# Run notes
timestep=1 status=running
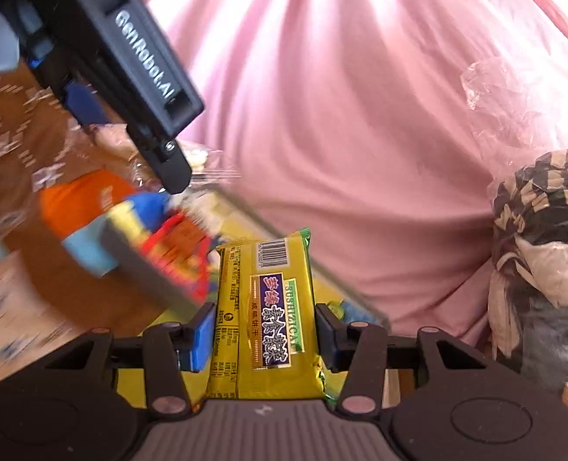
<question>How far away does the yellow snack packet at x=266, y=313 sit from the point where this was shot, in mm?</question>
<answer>125 mm</answer>
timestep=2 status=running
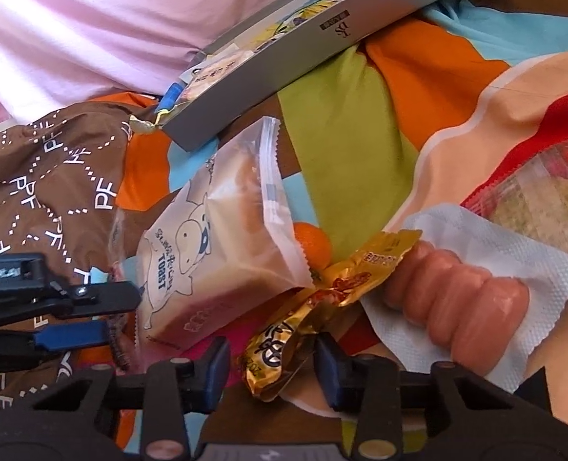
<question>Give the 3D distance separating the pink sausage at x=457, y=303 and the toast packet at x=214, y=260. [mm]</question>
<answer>103 mm</answer>
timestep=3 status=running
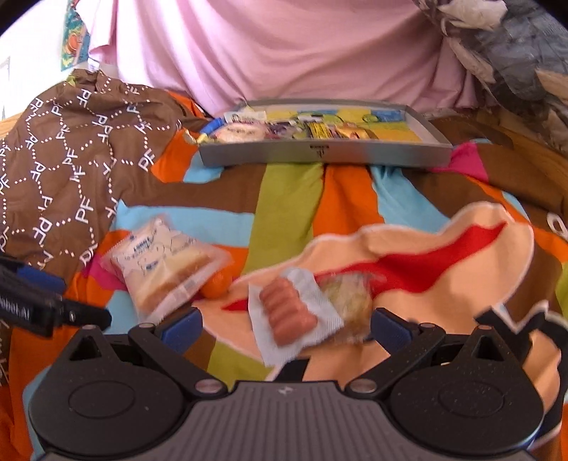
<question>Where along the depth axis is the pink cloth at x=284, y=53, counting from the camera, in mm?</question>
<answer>440 mm</answer>
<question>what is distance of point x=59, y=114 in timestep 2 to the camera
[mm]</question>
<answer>405 mm</answer>
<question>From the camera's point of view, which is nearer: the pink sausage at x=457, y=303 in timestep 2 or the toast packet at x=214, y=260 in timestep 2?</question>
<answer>the pink sausage</answer>
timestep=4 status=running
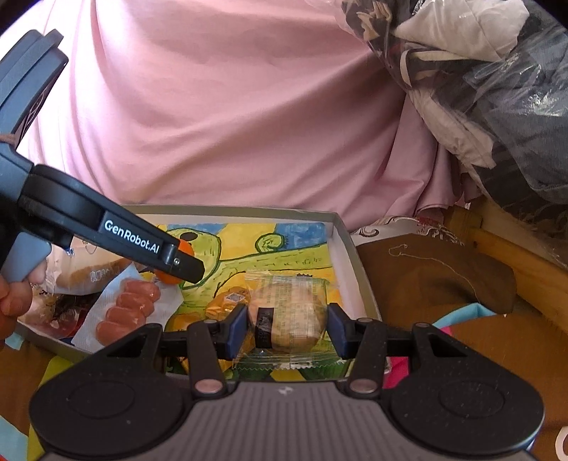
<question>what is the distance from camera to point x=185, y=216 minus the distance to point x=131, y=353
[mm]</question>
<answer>274 mm</answer>
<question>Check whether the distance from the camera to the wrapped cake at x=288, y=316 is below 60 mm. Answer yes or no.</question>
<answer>no</answer>
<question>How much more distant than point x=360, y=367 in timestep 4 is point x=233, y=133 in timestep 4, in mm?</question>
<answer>254 mm</answer>
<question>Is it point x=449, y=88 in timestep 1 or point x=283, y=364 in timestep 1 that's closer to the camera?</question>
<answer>point x=283, y=364 in timestep 1</answer>
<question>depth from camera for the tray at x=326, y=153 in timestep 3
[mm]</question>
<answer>315 mm</answer>
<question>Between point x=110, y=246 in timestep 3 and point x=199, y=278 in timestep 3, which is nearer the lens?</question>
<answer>point x=199, y=278 in timestep 3</answer>
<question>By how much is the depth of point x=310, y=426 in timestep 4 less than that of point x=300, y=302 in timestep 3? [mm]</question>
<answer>157 mm</answer>
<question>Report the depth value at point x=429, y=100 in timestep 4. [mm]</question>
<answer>224 mm</answer>
